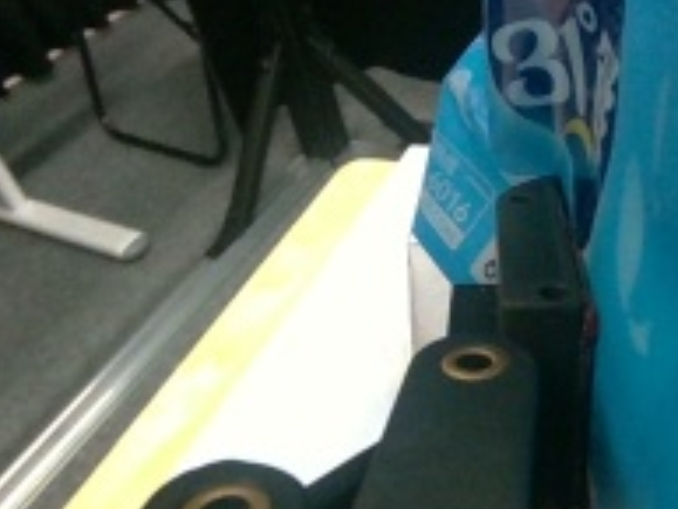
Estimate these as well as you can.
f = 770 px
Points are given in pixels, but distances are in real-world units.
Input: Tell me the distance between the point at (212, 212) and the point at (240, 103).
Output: 0.8 feet
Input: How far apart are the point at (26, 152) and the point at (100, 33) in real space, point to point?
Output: 2.0 feet
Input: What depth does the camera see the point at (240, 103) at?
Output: 5.4 feet
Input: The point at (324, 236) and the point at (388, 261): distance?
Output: 0.3 feet
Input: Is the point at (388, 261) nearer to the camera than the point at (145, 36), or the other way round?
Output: the point at (388, 261)
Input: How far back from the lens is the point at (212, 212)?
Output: 5.6 feet
